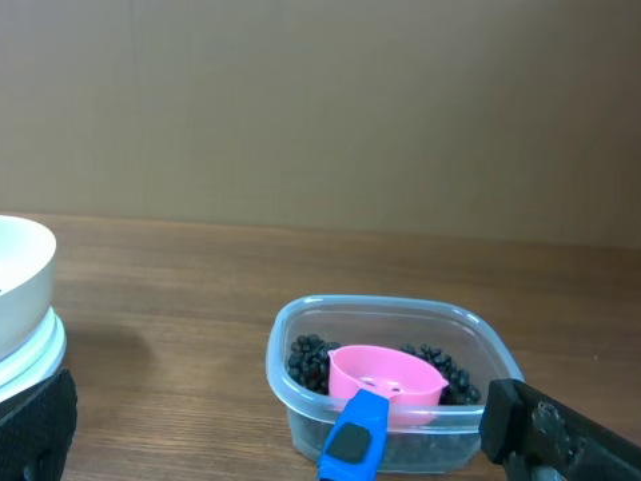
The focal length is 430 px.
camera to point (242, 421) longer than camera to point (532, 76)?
no

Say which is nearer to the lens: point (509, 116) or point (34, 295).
point (34, 295)

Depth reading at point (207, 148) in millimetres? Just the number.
586

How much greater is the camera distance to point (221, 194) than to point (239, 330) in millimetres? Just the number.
204

